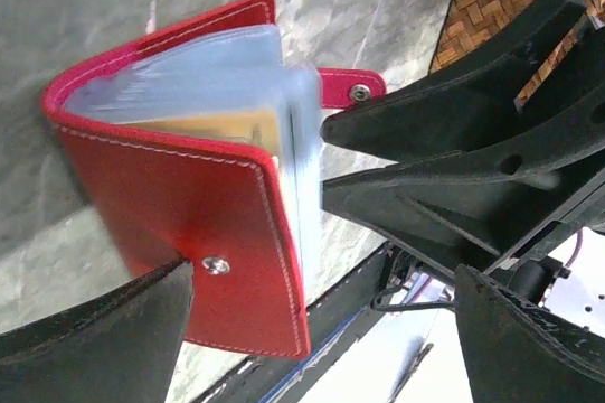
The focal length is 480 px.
<question>Check the distance from my fingertips to the red cover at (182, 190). [cm]</question>
<answer>4.8 cm</answer>
